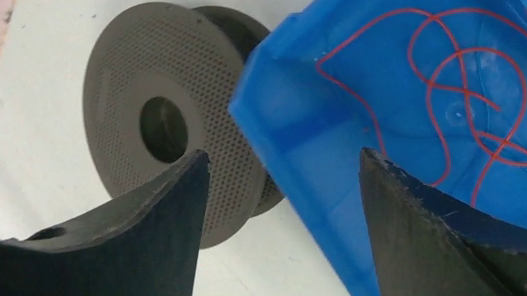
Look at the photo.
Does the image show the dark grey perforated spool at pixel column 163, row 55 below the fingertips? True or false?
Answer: False.
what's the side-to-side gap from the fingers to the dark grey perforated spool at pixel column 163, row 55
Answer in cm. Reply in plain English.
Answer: To line the gripper up with the dark grey perforated spool at pixel column 163, row 55, it needs to move 9 centimeters to the left.
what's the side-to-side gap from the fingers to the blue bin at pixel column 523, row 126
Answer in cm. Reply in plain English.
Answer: To line the gripper up with the blue bin at pixel column 523, row 126, it needs to move 15 centimeters to the right.
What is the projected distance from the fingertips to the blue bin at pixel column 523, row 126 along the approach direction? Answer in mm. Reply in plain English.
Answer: Counting only the direction the gripper points, the blue bin at pixel column 523, row 126 is ahead of the jaw tips by 71 millimeters.
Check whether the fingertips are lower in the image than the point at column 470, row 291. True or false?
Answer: False.
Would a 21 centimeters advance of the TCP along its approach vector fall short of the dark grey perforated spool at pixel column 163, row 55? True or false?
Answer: False
